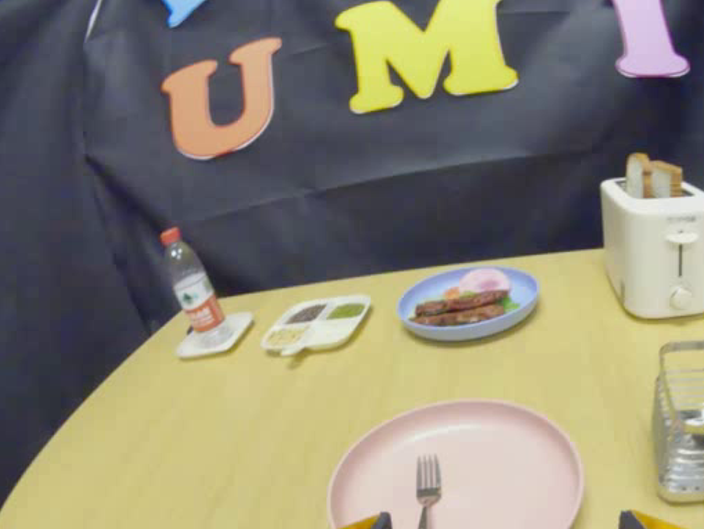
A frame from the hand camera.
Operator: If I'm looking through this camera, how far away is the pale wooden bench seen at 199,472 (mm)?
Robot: 416 millimetres, roughly.
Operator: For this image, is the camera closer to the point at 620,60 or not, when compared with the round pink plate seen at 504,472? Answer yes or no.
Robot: No
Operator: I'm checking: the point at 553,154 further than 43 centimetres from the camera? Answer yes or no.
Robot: Yes
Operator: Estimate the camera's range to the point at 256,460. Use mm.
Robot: Around 414 millimetres.
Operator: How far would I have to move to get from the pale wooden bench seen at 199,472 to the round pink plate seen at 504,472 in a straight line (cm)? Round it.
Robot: Approximately 32 centimetres.
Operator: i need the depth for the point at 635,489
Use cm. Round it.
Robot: It's roughly 24 centimetres from the lens.
